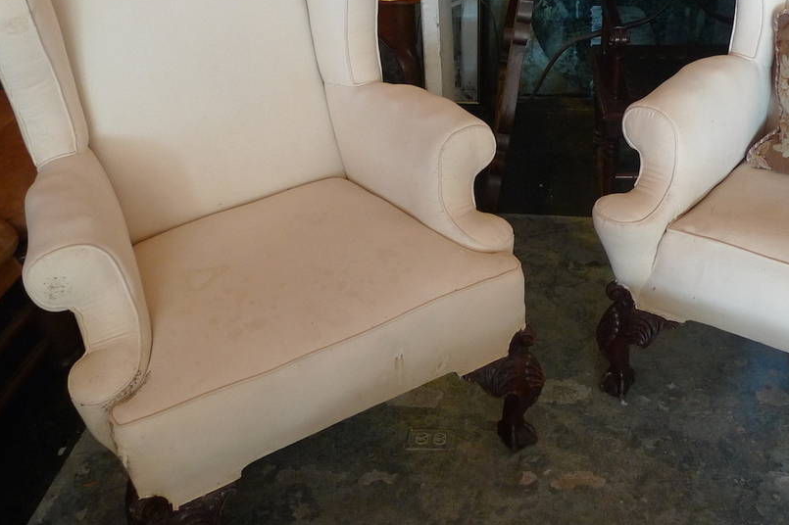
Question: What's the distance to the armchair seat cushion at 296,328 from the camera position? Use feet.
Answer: Approx. 5.7 ft

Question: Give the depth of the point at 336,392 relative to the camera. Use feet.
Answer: Approx. 5.8 ft

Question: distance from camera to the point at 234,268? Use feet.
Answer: Approx. 6.1 ft

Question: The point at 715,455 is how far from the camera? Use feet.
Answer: Approx. 6.8 ft

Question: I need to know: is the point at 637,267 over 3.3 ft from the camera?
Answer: Yep

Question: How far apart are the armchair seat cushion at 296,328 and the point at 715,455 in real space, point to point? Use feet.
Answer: Approx. 2.8 ft

